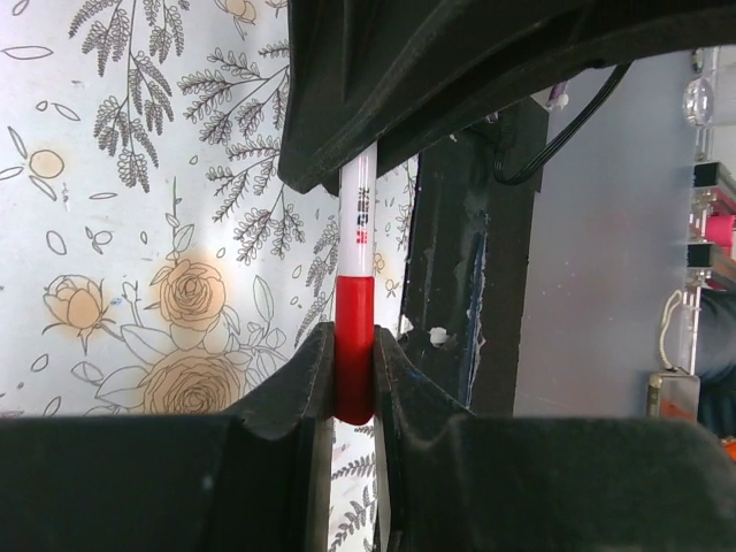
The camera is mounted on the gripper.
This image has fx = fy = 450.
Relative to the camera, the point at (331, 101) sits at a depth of 11 cm.
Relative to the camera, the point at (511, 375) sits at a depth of 32 cm.
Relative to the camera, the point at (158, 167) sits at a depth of 17 cm.
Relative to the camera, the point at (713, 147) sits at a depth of 62 cm.
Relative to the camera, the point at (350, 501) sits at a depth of 23 cm.
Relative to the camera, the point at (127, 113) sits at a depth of 16 cm.
